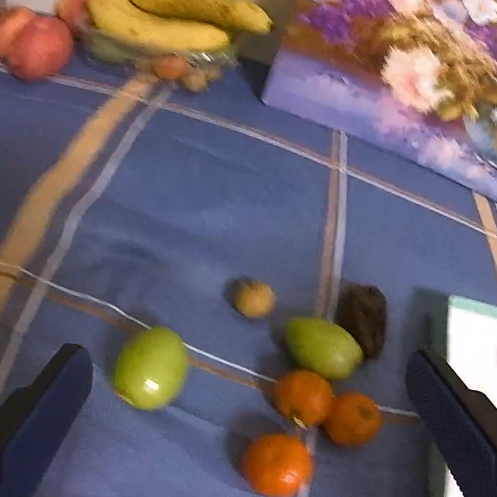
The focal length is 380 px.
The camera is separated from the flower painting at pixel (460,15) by thirty centimetres.
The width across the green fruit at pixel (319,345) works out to three centimetres.
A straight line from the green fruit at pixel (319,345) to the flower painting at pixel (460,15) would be thirty-six centimetres long.
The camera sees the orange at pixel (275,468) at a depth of seventeen centimetres.
